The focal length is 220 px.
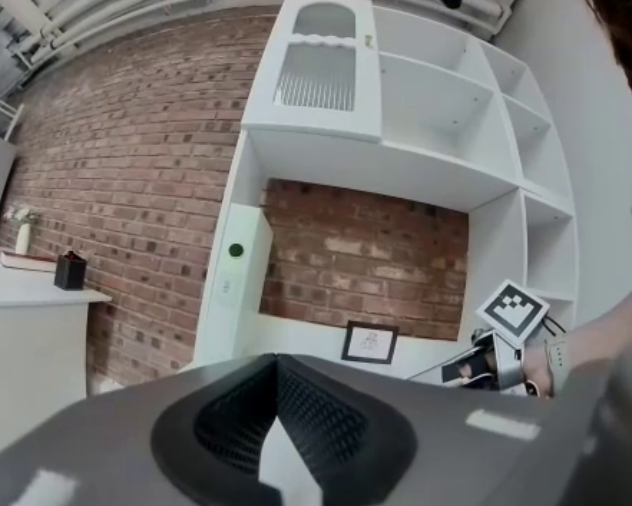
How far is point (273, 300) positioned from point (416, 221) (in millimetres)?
564

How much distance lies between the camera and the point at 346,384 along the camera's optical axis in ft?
0.26

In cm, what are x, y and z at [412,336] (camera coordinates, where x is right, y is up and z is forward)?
(33.2, -28.1, 69.9)

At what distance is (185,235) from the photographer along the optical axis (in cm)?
68.8

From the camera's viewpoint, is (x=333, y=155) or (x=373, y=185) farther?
(x=373, y=185)

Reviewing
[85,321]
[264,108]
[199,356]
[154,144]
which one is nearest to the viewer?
[199,356]

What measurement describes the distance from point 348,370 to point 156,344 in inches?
33.69

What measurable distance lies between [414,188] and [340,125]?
31.1 centimetres

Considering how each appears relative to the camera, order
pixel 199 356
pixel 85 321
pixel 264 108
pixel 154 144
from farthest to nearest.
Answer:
pixel 154 144, pixel 85 321, pixel 264 108, pixel 199 356

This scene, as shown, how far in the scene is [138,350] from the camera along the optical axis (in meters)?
0.62

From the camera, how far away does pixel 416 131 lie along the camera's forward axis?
0.72 metres

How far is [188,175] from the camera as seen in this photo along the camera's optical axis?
71.3 centimetres

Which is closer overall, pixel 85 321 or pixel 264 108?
pixel 264 108

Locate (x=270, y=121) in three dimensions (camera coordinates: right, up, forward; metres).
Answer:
(-0.090, 0.280, 0.407)

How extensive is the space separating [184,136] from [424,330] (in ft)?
3.90

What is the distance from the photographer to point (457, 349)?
24.17 inches

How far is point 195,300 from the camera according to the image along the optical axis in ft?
2.18

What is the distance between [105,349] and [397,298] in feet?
3.86

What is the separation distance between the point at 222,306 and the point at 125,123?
112.8 centimetres

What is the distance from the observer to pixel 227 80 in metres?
0.77

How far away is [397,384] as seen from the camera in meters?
0.08

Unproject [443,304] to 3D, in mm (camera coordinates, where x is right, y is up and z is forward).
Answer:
(453, -180, 718)

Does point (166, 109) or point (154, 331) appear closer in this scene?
point (154, 331)
